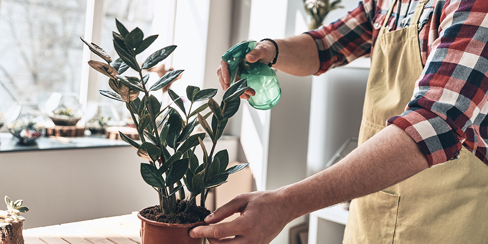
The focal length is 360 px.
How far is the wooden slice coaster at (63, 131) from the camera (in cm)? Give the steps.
Edges: (45, 130), (84, 131)
Real size: about 20.1 cm
Size in pixels = sqrt((84 - 45)^2 + (131 - 130)^2) = 39 px
Depth = focal length * real size / size in pixels = 360 * 20.1 / 39 = 185.5 cm
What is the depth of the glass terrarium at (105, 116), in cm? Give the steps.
Edges: (85, 124), (121, 124)
Real size: about 21.1 cm
Size in pixels = 121 - 85 = 36 px
Depth = focal length * real size / size in pixels = 360 * 21.1 / 36 = 211.0 cm
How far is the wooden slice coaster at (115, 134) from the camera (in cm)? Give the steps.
Edges: (105, 132), (138, 133)
Real size: about 18.2 cm
Size in pixels = sqrt((138 - 105)^2 + (133 - 132)^2) = 33 px
Depth = focal length * real size / size in pixels = 360 * 18.2 / 33 = 198.5 cm
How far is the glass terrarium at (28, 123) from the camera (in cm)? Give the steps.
Edges: (26, 101), (26, 145)
Real size: about 20.0 cm
Size in pixels = 145 - 101 = 44 px
Depth = focal length * real size / size in pixels = 360 * 20.0 / 44 = 163.6 cm
